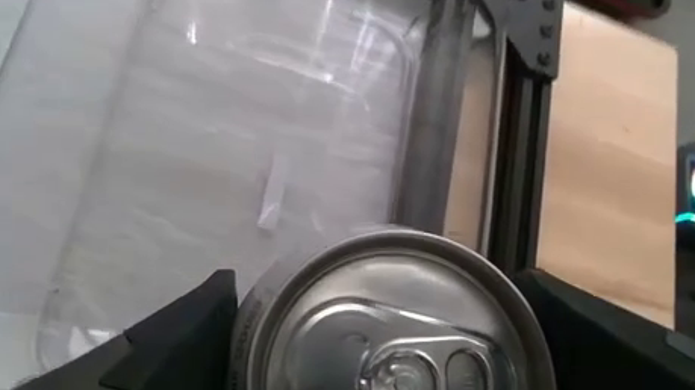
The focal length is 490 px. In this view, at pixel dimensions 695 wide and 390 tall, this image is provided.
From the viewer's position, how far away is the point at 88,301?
22.0 centimetres

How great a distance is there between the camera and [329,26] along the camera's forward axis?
0.965ft

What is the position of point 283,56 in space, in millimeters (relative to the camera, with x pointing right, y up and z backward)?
(-36, 78, -281)

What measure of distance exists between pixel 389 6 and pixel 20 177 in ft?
0.74

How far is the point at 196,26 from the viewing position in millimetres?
269

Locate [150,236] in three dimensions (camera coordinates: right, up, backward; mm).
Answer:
(-95, -20, -235)

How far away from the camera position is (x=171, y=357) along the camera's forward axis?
0.07 metres

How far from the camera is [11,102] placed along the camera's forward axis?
0.23 m

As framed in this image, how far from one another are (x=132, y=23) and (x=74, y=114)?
0.06 meters

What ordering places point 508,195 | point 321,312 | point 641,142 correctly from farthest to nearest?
point 641,142 → point 508,195 → point 321,312

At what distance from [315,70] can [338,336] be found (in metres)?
0.22

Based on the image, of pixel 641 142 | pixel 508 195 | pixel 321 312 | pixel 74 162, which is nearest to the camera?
pixel 321 312

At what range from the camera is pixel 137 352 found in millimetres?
67

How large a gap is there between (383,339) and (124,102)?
0.21 meters

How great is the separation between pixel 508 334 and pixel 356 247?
3.3 centimetres

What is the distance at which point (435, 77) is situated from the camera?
0.997 feet

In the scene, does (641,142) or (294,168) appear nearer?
(294,168)

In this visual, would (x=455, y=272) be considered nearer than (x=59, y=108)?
Yes

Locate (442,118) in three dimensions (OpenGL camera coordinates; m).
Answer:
(0.056, 0.045, -0.296)

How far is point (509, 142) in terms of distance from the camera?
297mm

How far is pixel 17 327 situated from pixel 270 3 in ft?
0.69

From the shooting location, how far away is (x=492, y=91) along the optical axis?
0.30m

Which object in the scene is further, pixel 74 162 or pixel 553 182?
pixel 553 182
